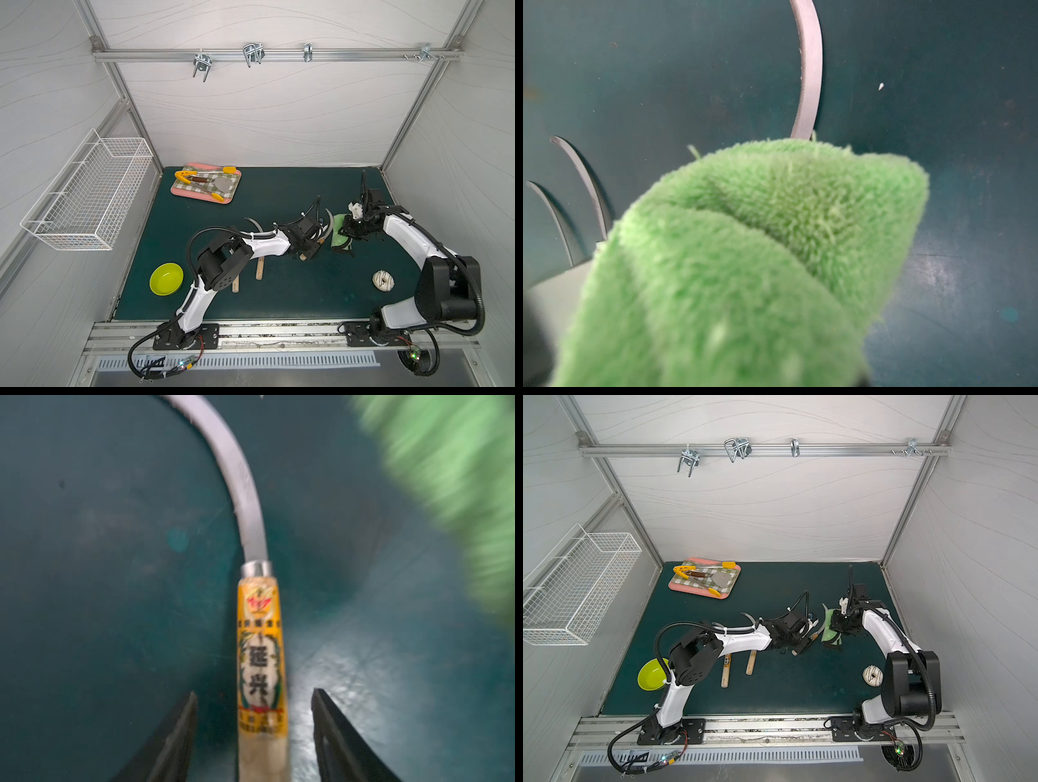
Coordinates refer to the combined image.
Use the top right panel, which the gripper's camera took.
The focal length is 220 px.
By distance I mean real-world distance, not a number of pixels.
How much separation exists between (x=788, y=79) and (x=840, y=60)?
0.040 m

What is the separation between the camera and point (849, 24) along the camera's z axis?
0.149 metres

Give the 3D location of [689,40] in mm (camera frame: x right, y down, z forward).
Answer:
(-81, -129, 191)

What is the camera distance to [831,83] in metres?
0.160

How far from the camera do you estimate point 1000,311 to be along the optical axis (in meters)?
0.149

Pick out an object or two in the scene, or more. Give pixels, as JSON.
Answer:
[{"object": "rag", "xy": [763, 251]}]

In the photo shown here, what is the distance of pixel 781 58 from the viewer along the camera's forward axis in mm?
168

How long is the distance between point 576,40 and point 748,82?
233 millimetres

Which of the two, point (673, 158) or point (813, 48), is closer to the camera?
point (813, 48)

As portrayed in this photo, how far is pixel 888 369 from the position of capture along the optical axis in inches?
7.21

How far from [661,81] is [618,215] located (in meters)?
0.175

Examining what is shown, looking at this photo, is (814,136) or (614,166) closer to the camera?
(814,136)

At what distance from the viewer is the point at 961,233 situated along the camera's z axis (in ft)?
0.487

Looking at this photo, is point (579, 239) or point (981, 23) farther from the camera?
point (579, 239)

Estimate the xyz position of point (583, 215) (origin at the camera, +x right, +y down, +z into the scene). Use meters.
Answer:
(-0.288, 0.030, 0.308)

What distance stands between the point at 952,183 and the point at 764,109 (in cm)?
14.3

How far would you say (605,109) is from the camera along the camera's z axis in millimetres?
247

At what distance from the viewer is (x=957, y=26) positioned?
0.130 m
